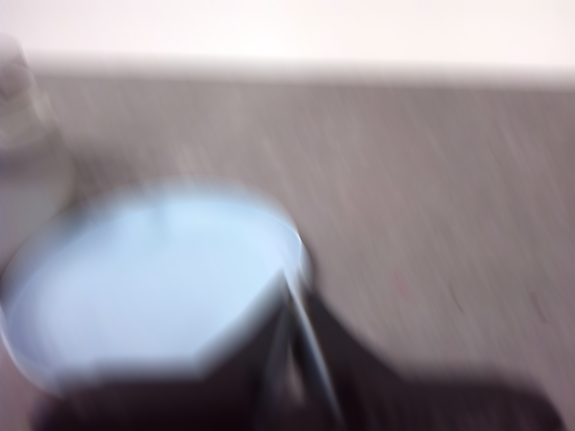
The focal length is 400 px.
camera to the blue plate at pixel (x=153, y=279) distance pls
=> Approximately 30.7cm.
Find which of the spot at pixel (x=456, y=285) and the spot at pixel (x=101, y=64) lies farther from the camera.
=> The spot at pixel (x=101, y=64).
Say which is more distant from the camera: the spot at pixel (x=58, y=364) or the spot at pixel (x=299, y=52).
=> The spot at pixel (x=299, y=52).
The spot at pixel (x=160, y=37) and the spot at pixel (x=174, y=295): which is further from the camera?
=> The spot at pixel (x=160, y=37).
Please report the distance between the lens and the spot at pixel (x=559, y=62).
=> Approximately 65.0cm.
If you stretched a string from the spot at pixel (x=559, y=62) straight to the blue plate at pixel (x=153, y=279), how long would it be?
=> Approximately 69.8cm.
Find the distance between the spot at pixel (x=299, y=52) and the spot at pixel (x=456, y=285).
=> Approximately 57.4cm.
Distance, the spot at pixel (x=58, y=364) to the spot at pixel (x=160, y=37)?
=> Approximately 70.1cm.
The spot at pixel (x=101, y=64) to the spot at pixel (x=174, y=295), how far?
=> Approximately 73.5cm.
